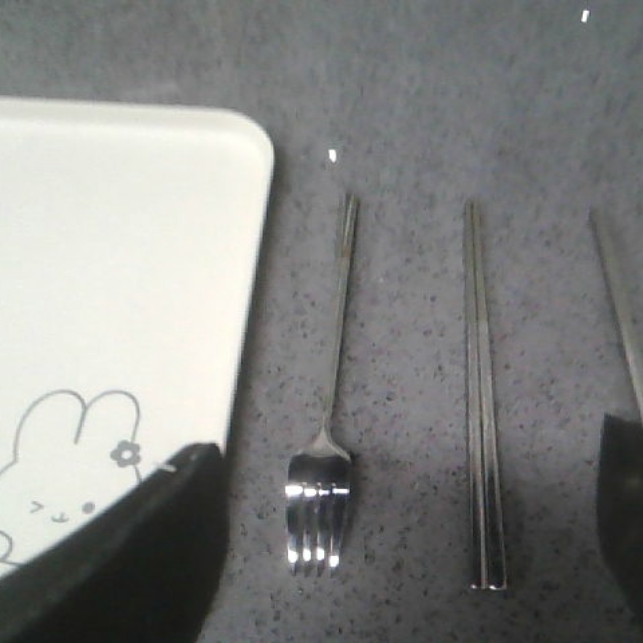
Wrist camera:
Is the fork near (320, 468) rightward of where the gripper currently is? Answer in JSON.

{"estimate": false}

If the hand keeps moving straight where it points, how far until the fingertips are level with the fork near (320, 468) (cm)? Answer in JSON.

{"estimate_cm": 12.8}

